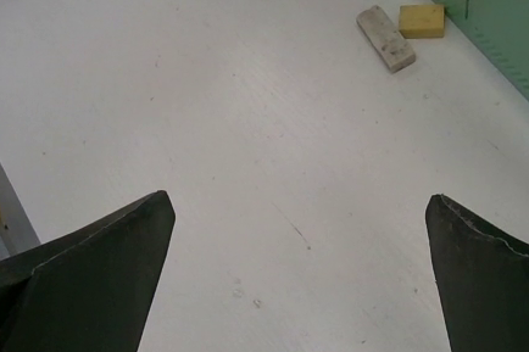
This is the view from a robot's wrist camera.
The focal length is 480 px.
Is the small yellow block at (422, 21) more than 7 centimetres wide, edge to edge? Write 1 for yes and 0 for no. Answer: 0
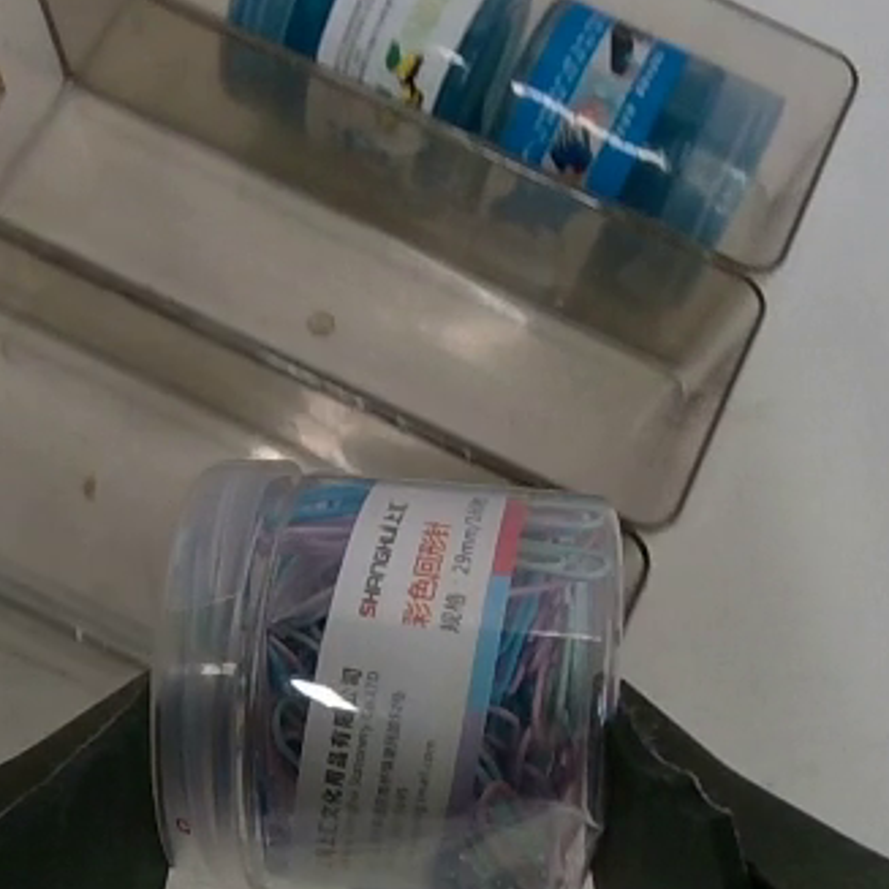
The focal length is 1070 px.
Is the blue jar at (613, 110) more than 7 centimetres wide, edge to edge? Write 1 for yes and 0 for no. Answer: 0
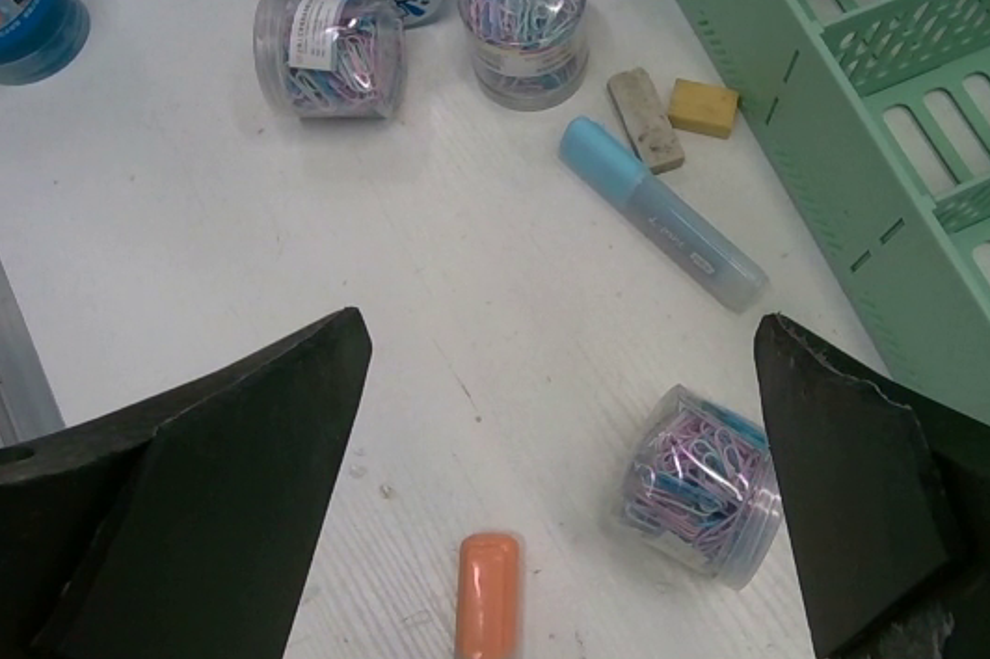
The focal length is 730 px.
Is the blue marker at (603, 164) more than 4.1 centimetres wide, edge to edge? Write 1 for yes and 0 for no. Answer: 0
